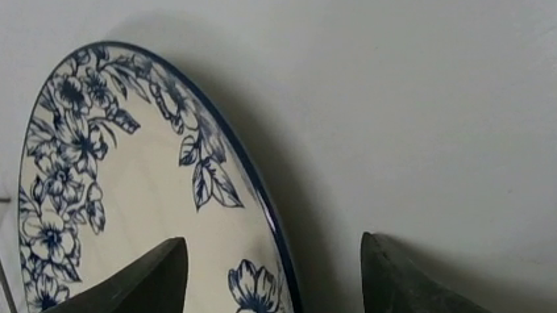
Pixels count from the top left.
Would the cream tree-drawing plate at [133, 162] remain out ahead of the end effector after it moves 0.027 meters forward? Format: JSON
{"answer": true}
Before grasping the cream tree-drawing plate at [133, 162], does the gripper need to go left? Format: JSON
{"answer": true}
